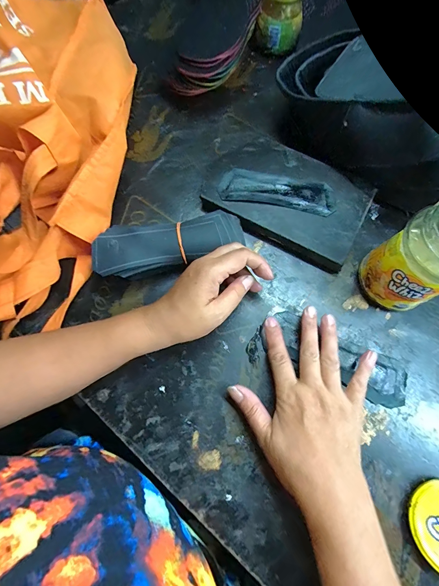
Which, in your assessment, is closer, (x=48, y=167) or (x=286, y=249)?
(x=48, y=167)

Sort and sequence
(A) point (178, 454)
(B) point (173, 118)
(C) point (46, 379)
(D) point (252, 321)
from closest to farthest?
(C) point (46, 379), (A) point (178, 454), (D) point (252, 321), (B) point (173, 118)

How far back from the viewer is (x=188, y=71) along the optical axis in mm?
378

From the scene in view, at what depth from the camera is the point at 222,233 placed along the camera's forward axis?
1.140ft

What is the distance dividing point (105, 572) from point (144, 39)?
27.02 inches

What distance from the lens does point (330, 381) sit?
29.7cm

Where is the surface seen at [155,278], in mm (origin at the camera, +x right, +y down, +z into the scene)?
(-77, -19, 358)

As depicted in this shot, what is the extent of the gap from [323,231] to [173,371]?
242 mm

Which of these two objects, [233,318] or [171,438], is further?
[233,318]

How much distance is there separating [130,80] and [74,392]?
372 millimetres

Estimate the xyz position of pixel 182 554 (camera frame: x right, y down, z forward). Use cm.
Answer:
(-3.0, 21.4, 26.3)

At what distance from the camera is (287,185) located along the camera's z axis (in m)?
0.372

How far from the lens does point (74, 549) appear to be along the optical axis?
0.655 feet

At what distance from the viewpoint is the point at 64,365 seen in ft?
0.921

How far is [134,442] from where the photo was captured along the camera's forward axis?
1.024ft

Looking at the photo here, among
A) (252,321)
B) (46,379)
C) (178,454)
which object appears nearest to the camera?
(46,379)

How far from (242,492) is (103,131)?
15.98 inches

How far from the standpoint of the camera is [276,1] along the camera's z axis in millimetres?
399

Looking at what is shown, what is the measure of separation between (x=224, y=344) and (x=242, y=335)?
0.023 m

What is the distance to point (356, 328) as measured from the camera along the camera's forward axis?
34.6cm

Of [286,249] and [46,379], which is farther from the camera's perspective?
[286,249]

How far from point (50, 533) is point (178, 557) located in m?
0.116

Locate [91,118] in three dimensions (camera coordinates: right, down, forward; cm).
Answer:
(-14.8, -20.2, 32.8)
